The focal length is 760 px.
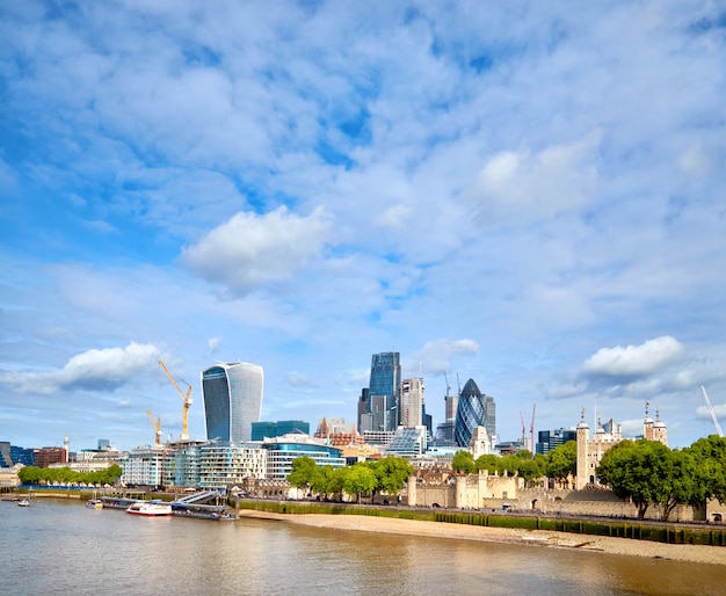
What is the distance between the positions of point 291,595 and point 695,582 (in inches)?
1394

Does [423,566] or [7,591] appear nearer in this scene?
[7,591]

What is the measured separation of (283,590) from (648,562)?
127 ft

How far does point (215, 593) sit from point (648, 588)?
36.2m

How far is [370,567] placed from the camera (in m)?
74.2

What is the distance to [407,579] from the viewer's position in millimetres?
68000

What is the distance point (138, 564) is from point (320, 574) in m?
19.0

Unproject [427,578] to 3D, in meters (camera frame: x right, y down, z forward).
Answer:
(5.81, 25.28, 68.38)

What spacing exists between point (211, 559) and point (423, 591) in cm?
2658

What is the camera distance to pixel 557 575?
6988 centimetres

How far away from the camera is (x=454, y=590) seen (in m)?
62.2

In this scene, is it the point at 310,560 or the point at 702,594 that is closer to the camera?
the point at 702,594

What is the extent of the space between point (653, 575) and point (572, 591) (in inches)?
467

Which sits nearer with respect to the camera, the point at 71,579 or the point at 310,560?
the point at 71,579

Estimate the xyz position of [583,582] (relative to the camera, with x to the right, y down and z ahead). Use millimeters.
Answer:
(19413, 25018, 66562)

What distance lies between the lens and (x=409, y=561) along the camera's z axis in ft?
256

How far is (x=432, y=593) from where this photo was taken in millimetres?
61562

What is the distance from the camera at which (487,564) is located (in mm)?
76562

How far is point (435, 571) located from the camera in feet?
237

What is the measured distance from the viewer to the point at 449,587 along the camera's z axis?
2512 inches

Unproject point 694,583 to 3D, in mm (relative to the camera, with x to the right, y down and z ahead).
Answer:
(28794, 24860, 65875)
